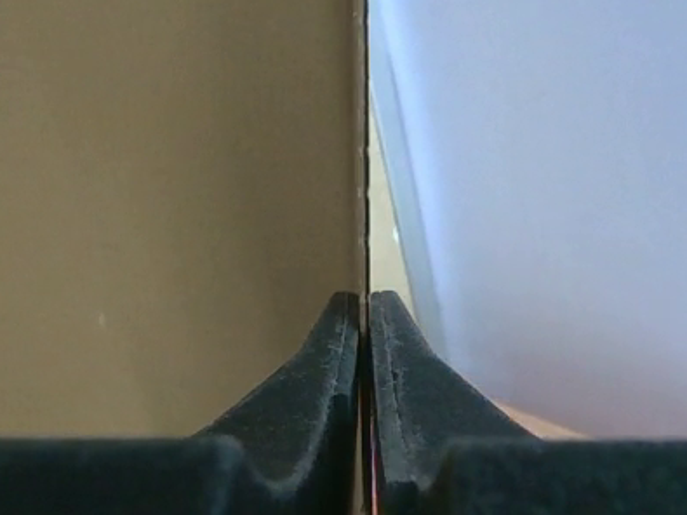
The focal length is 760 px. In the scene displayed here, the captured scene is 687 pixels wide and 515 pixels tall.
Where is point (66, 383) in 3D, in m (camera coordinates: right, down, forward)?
(-0.094, 0.043, 0.262)

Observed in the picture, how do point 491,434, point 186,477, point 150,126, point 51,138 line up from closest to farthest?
point 186,477, point 491,434, point 150,126, point 51,138

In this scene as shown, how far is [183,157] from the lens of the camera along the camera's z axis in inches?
8.41

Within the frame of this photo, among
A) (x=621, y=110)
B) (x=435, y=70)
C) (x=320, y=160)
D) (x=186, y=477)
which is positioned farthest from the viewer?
(x=435, y=70)

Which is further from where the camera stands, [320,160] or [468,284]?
[468,284]

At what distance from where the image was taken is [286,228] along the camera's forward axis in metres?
0.197

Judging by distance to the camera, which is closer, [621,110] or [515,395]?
[621,110]

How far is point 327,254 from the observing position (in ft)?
0.622

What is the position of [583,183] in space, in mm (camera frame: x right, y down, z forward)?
(142, -44, 439)

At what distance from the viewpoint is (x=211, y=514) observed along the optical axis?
1.30 inches

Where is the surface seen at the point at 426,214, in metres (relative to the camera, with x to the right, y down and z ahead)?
(0.061, -0.031, 0.547)

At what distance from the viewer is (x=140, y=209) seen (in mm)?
227

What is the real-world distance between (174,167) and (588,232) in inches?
12.05

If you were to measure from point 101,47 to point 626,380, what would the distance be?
38.4 centimetres

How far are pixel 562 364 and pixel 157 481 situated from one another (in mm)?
509

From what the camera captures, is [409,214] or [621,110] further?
[409,214]

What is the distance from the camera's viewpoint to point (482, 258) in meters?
0.526

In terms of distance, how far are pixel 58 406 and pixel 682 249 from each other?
324 mm

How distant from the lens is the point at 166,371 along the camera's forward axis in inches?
9.17

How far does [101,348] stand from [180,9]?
112 millimetres

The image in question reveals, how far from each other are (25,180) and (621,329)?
35.5 cm

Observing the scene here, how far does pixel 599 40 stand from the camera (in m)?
0.394

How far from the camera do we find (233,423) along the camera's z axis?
0.084 metres
